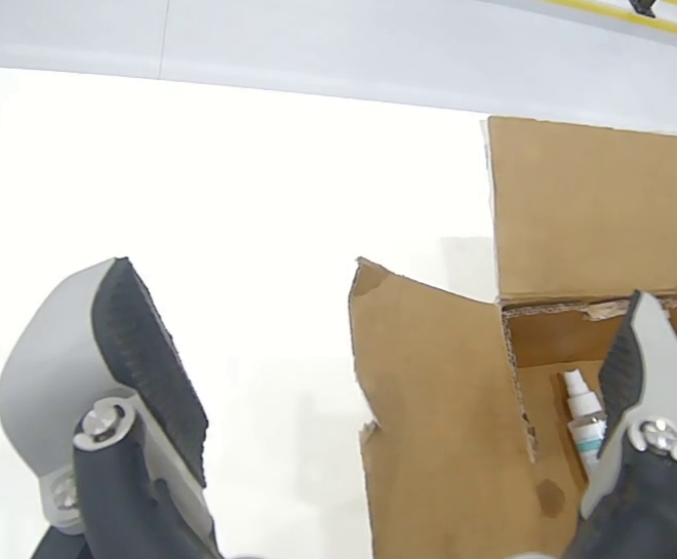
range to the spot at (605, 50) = 220.5 cm
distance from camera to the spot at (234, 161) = 49.3 cm
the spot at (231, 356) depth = 41.2 cm
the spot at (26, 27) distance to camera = 156.7 cm
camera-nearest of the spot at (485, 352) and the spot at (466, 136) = the spot at (485, 352)
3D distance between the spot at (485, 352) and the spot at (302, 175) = 30.2 cm
